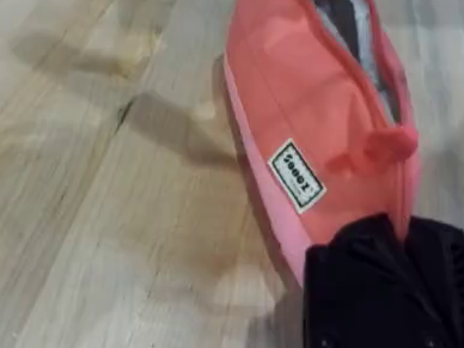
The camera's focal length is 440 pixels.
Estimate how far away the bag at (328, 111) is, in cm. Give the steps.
Physical size ≈ 8.7 cm
Opposite edges: (243, 138), (406, 87)
Apparent size = sqrt((406 - 243)^2 + (138 - 87)^2) = 171 px
Depth = focal length * physical size / apparent size = 440 * 8.7 / 171 = 22.4 cm
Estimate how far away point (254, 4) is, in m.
0.233
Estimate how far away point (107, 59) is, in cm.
31.4
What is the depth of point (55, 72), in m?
0.295
